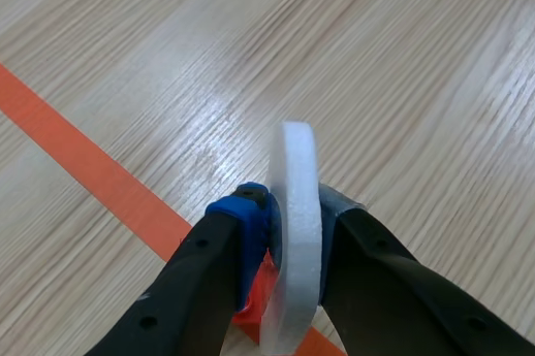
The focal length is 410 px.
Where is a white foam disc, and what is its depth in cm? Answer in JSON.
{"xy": [290, 170], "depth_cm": 10.2}
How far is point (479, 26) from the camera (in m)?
0.221
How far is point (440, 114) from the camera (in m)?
0.203
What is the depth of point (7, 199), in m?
0.211
